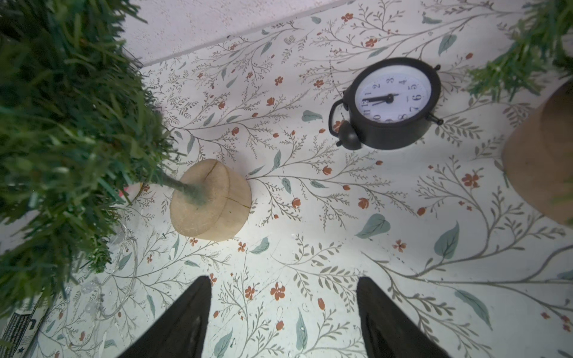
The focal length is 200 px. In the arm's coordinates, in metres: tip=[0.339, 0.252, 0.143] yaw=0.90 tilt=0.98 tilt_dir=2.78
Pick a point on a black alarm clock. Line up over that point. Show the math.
Black alarm clock: at (391, 97)
Spot straight below the gripper: (338, 284)
Error right in the image ≈ 0.080 m
Error up in the image ≈ 0.167 m
Image right, in the arm's axes = (cos(yaw), sin(yaw)) = (cos(0.90), sin(0.90)) = (0.622, 0.783)
Image up, in the arm's axes = (-sin(yaw), cos(yaw)) = (-0.783, 0.622)
Move = error right × image right + error up × image up = 0.080 × (0.622, 0.783) + 0.167 × (-0.783, 0.622) = (-0.081, 0.167) m
Target = tip + move = (0.339, 0.252) + (-0.081, 0.167) = (0.258, 0.419) m
Length of the move = √((-0.081)² + 0.167²) = 0.186 m
Lined up to begin with (within 0.02 m)? 0.186 ≥ 0.02, so no
